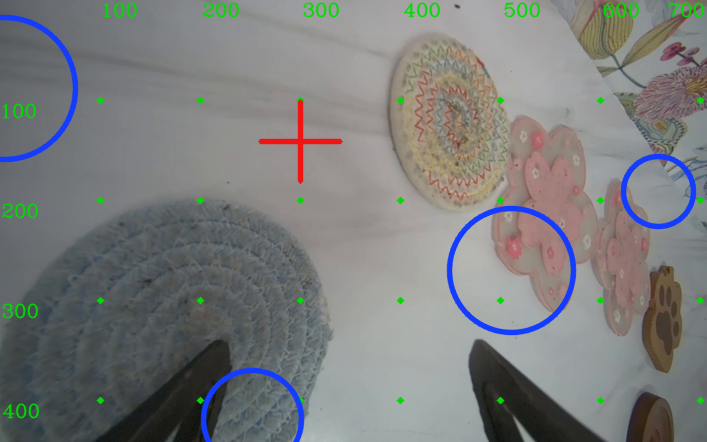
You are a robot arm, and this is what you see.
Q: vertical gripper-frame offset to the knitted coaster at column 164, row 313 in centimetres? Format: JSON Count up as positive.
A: {"up_cm": 1.3}
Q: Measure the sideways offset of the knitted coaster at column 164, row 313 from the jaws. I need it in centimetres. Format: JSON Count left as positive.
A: {"left_cm": 7.0}
